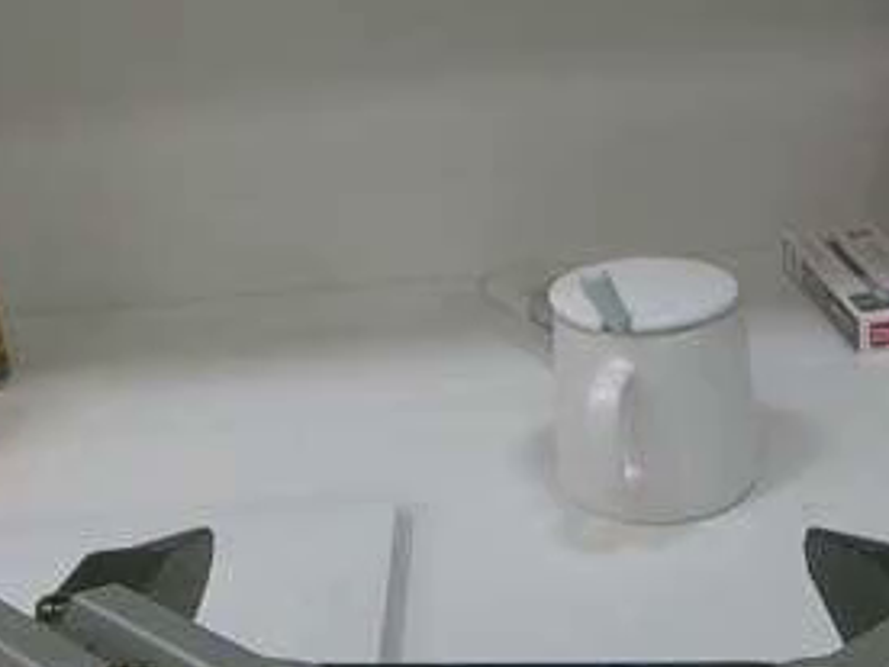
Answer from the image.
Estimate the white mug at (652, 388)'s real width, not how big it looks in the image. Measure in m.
0.087 m
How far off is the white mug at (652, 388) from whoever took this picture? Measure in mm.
535 mm
